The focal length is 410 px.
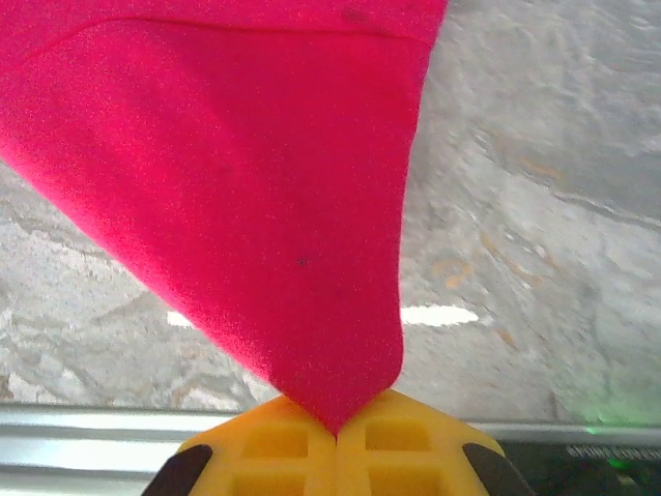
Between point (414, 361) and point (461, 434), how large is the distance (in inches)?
5.57

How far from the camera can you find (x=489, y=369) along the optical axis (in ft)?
0.652

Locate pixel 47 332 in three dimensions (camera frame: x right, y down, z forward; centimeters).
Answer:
(-16.6, 5.0, 23.6)

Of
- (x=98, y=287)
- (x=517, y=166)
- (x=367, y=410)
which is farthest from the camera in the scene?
(x=98, y=287)

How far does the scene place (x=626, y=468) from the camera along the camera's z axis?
19.2 centimetres

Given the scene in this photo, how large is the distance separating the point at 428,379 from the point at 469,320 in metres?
0.037

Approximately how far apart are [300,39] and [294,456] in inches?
6.57

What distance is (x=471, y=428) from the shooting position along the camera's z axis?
0.069 metres

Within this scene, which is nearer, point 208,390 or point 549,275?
point 549,275

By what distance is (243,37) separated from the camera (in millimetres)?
180

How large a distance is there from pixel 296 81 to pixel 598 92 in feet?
0.422

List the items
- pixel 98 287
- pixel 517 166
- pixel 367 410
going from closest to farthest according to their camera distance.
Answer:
pixel 367 410
pixel 517 166
pixel 98 287

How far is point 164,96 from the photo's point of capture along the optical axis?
183 mm

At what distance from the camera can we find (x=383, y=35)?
17.4 cm

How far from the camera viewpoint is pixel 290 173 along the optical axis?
0.185 meters

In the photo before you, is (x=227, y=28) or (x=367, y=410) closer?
(x=367, y=410)

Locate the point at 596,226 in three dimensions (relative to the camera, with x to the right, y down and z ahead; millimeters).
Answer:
(118, -10, 178)

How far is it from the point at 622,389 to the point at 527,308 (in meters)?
0.062

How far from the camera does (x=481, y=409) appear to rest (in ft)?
0.670

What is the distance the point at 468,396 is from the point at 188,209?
0.165 metres

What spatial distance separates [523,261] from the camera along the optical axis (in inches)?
7.32

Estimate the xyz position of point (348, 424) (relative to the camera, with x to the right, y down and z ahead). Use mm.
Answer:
(3, 31, 70)

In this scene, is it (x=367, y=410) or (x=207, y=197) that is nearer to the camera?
(x=367, y=410)
